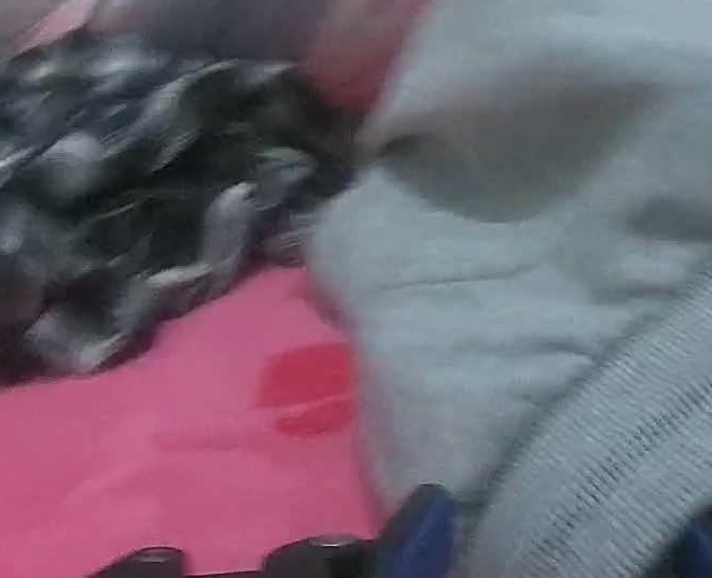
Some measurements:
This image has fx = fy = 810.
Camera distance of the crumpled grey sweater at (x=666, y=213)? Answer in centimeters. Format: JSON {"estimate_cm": 15.2}
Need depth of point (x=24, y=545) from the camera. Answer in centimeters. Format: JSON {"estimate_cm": 23.4}
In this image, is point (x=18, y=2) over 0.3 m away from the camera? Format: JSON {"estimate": true}
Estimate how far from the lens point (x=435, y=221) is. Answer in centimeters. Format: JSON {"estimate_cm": 21.0}
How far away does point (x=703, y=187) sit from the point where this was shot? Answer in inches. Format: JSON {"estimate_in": 5.8}
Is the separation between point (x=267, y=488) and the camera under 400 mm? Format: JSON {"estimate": true}
